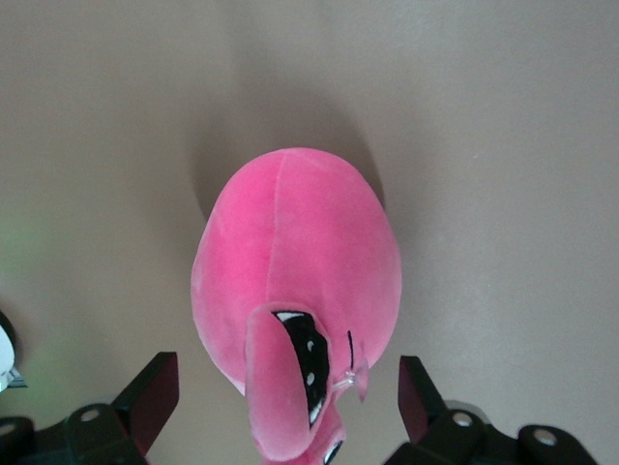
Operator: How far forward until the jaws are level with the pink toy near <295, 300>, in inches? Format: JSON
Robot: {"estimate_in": 0.9}
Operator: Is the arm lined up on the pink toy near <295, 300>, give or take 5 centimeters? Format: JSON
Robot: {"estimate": true}
